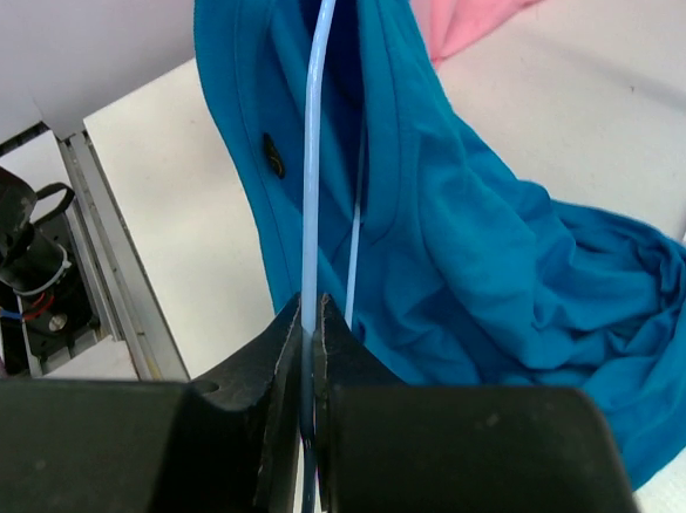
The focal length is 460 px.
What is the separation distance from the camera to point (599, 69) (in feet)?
1.680

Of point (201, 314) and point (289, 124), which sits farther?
point (201, 314)

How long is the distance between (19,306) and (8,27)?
0.384 metres

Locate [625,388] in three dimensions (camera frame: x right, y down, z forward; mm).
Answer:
(175, 82, 287)

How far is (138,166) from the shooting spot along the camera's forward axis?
590 millimetres

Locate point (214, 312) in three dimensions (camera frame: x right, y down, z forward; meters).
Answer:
(-0.123, 0.053, 0.435)

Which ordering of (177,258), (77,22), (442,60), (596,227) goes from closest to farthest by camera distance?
(596,227) → (177,258) → (442,60) → (77,22)

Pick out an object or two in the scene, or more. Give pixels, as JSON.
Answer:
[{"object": "light-blue hanger", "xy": [314, 155]}]

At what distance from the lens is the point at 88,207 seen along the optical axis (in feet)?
1.889

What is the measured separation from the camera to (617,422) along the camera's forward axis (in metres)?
0.280

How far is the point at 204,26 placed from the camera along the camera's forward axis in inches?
5.39

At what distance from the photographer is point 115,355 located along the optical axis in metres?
0.427

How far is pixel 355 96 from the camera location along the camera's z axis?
0.554ft

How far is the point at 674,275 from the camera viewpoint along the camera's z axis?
0.318m

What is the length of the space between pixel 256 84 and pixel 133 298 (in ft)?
1.295

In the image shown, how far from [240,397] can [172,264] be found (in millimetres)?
446

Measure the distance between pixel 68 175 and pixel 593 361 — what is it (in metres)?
0.649
